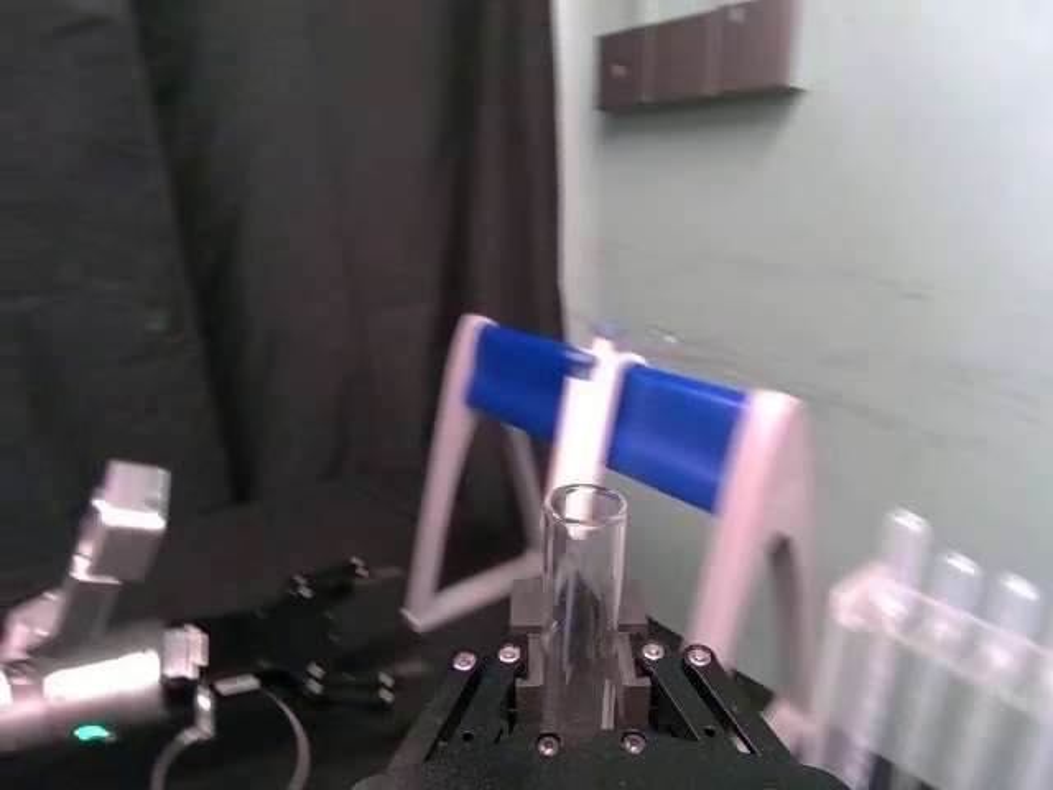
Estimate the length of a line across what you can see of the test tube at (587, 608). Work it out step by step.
Real size ≈ 1.6 cm
Edge pixels: (545, 607), (617, 609)
Size in the image = √((617 - 545)² + (609 - 607)²) = 72 px
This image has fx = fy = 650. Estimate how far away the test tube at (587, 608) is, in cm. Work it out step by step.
Depth = focal length × real size / size in the image = 650 × 1.6 / 72 = 14.4 cm
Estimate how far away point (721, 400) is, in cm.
36.2
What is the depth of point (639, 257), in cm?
87.1
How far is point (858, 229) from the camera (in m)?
0.65
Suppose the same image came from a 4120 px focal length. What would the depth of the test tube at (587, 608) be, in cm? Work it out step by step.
Depth = focal length × real size / size in the image = 4120 × 1.6 / 72 = 91.6 cm
